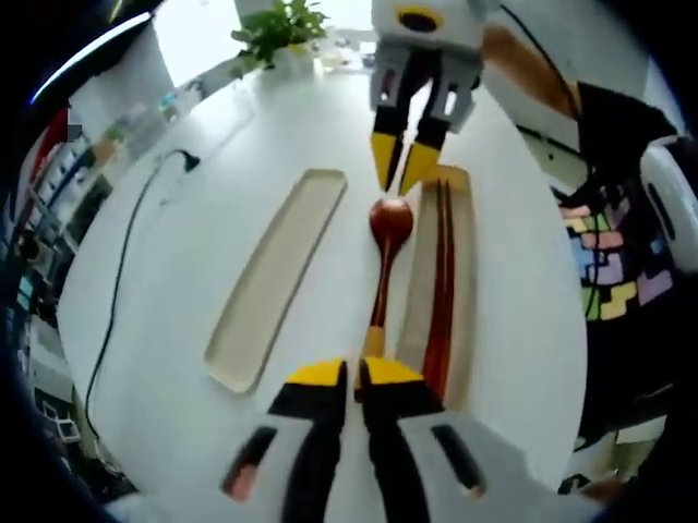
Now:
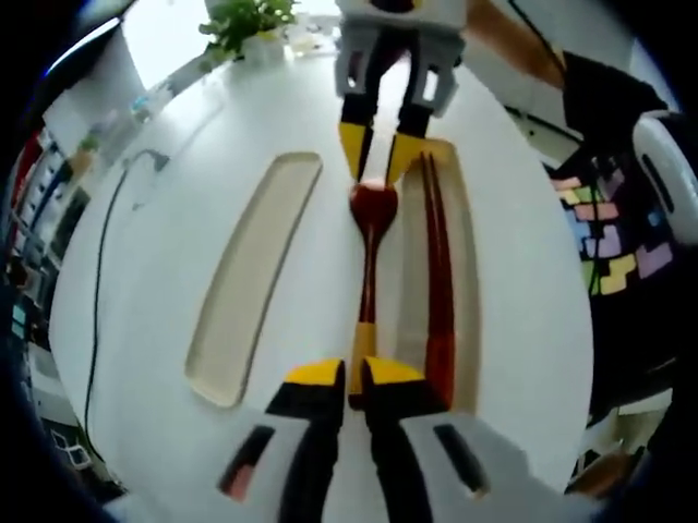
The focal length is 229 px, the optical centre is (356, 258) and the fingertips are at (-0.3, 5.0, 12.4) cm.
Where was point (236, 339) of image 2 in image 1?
[256, 333]
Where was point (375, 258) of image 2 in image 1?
[389, 270]
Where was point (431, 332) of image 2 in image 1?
[430, 339]
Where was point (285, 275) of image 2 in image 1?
[306, 282]
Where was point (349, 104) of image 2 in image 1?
[381, 115]
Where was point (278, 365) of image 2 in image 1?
[294, 359]
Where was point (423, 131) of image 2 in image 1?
[440, 143]
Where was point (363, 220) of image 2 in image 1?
[381, 236]
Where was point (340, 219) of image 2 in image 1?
[360, 237]
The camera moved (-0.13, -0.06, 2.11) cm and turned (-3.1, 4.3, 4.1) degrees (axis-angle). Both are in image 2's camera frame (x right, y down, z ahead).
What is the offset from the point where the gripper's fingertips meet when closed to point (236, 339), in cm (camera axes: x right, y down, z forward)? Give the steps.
Same point in image 1: (256, 333)
Lens distortion: too large to triangulate
Estimated depth ≈ 14.2 cm
Right of the camera ≈ -8.7 cm
Down from the camera ≈ 5.8 cm
Offset = (right, down, depth) − fingertips = (-8.7, 5.8, 14.2) − (-0.3, 5.0, 12.4) = (-8.4, 0.8, 1.8) cm
Would the fingertips close on that exact spot? no
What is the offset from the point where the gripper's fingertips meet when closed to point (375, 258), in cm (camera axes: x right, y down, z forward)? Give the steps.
Same point in image 1: (389, 270)
Lens distortion: small
Corrected for the turn = (389, 270) rotated by (3.1, -4.3, -4.1) degrees = (372, 256)
Disparity in x = 372 − 375 = -3 px, too small to triangulate
Estimated depth ≈ 16.2 cm
Right of the camera = (x − centre x) × depth ÷ focal length = (375 − 356) × 16.2 ÷ 229 = 1.3 cm
Down from the camera = (y − centre y) × depth ÷ focal length = (258 − 258) × 16.2 ÷ 229 = 0.0 cm
Offset = (right, down, depth) − fingertips = (1.3, 0.0, 16.2) − (-0.3, 5.0, 12.4) = (1.6, -5.0, 3.8) cm
Would the fingertips close on that exact spot? no
